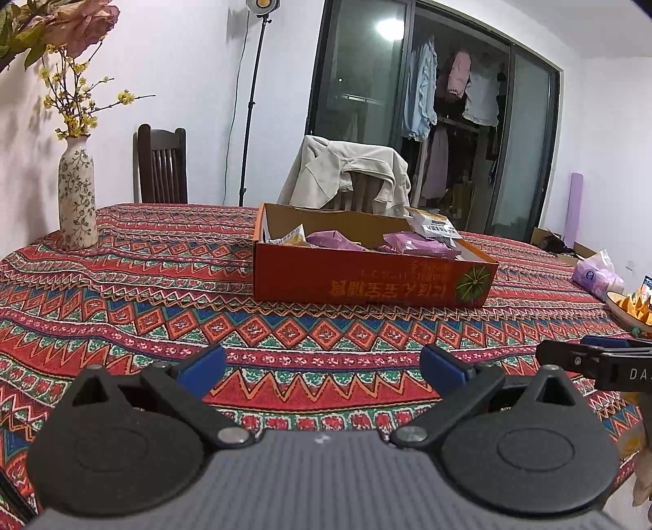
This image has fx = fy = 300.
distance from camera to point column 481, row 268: 37.4 cm
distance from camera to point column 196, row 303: 31.6 cm
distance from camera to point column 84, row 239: 39.9 cm
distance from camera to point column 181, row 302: 31.4 cm
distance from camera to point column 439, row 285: 37.4 cm
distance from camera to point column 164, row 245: 45.8 cm
